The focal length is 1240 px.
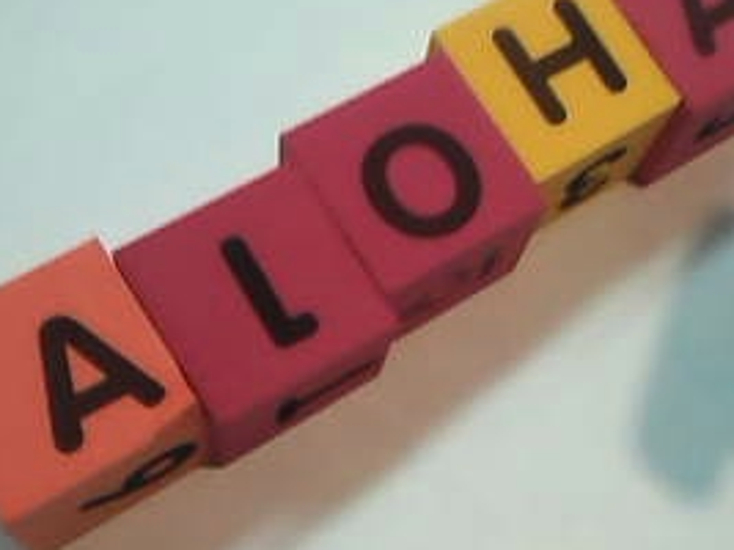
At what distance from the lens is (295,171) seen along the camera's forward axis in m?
0.317

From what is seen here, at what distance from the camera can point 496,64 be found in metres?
0.330

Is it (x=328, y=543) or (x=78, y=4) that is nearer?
(x=328, y=543)

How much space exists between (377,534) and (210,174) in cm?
11.5

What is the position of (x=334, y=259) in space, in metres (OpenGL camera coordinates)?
(-0.008, 0.004, -0.310)

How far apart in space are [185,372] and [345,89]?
0.122 m

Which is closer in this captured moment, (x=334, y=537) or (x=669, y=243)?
(x=334, y=537)

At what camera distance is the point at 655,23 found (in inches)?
13.34

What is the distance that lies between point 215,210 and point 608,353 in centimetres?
12.5

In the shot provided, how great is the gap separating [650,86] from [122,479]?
170 mm

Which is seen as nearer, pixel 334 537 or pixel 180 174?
pixel 334 537

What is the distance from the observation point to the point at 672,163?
1.212 feet

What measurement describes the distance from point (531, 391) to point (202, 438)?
9.7 cm

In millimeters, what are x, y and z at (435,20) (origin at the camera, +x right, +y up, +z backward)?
(22, 79, -394)

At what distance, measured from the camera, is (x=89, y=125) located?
0.373m

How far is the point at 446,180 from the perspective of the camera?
0.318 metres

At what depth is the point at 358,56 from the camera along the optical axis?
388 millimetres

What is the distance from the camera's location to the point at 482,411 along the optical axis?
13.89 inches

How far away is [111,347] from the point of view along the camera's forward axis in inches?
11.75

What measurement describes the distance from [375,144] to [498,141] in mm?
32

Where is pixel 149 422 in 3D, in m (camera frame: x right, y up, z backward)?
(-0.050, -0.034, -0.294)
